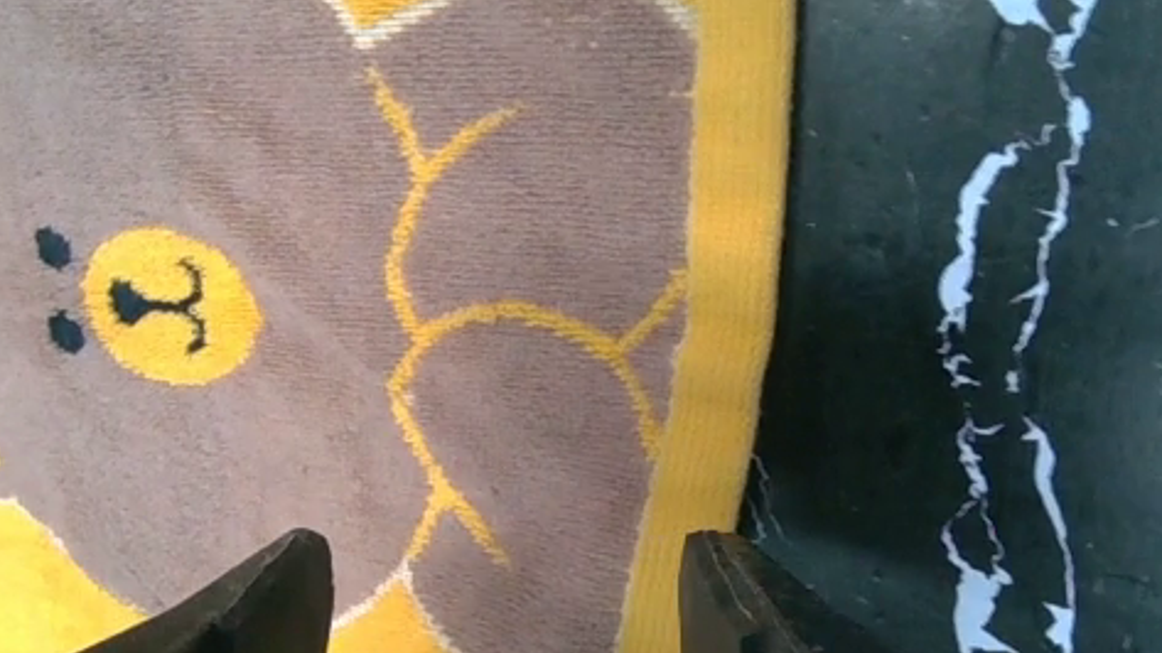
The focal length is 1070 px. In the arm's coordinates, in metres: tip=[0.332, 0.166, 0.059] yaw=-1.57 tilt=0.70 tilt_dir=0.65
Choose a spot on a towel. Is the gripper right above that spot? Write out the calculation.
Towel: pixel (151, 190)
Where the gripper would land: (620, 454)
Gap right in the picture ≈ -0.103 m
Gap up in the picture ≈ 0.039 m
Picture right, in the arm's axes = (cos(yaw), sin(yaw)) = (cos(-1.57), sin(-1.57)) = (0.001, -1.000)
Picture up, in the arm's axes = (-sin(yaw), cos(yaw)) = (1.000, 0.001)
Move = gap right × picture right + gap up × picture up = -0.103 × (0.001, -1.000) + 0.039 × (1.000, 0.001) = (0.039, 0.103) m
Target = tip + move = (0.332, 0.166) + (0.039, 0.103) = (0.371, 0.269) m
Length of the move = √(0.039² + 0.103²) = 0.110 m
Lined up (within 0.02 m)? 0.110 ≥ 0.02, so no
